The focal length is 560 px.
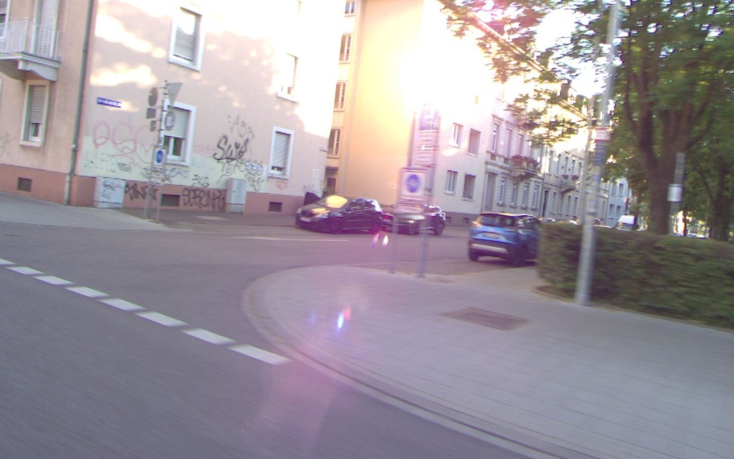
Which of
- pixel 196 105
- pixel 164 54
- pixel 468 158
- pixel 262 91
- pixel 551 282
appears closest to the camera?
pixel 551 282

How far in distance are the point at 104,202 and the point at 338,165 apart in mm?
17716

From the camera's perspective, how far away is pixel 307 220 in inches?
828

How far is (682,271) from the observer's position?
28.9 feet

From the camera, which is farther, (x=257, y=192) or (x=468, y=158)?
(x=468, y=158)

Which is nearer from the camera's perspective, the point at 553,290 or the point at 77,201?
the point at 553,290

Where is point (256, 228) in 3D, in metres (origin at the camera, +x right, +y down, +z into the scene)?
(-3.85, -0.05, 19.68)

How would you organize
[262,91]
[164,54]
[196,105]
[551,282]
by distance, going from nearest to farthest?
[551,282] < [164,54] < [196,105] < [262,91]

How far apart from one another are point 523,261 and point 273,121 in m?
12.7

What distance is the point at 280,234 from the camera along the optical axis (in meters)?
18.8

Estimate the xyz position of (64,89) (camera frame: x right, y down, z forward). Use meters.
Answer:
(-9.58, -4.29, 17.94)

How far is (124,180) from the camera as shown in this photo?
1821 cm

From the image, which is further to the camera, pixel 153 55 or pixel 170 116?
pixel 153 55

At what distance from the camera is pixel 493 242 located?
1650 centimetres

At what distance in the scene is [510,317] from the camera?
801 cm

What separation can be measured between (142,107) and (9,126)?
4.88 m

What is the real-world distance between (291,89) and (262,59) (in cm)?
240

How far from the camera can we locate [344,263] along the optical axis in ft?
43.9

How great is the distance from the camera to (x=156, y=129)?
19240 mm

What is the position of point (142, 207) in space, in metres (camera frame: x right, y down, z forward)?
(-7.58, -0.71, 19.24)

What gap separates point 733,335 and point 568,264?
115 inches

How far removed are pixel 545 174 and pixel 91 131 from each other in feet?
131

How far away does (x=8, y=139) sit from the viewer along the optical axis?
19634mm
